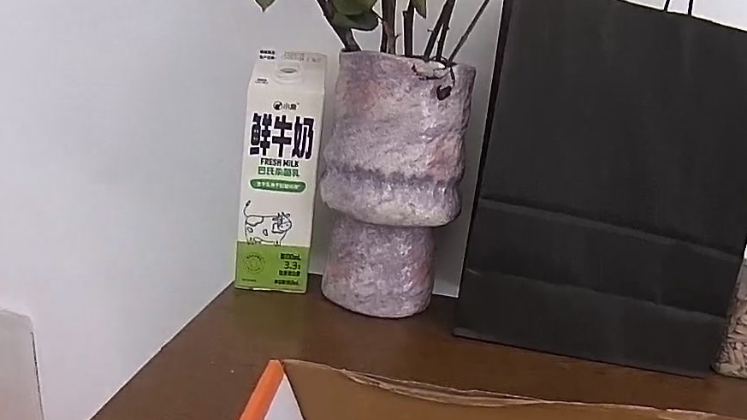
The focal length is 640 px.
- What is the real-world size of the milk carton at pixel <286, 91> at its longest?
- roughly 23.2 centimetres
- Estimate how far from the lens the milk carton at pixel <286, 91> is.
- roughly 56.2 centimetres
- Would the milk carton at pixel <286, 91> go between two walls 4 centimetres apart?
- no
